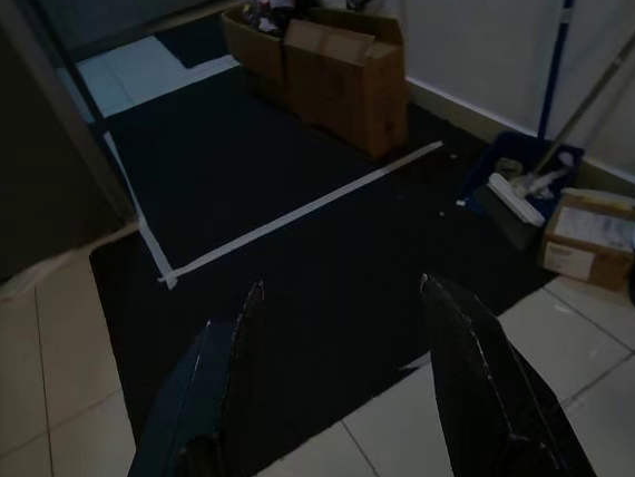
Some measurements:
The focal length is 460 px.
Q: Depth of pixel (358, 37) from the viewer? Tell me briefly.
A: Seen from the camera, pixel (358, 37) lies at a depth of 123.5cm.
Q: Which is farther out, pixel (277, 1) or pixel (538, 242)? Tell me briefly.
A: Comparing how far pixel (277, 1) and pixel (538, 242) are from the camera, the farther is pixel (277, 1).
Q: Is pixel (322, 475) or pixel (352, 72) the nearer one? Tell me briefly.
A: Between pixel (322, 475) and pixel (352, 72), the one more in the foreground is pixel (322, 475).
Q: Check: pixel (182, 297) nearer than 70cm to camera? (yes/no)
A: No
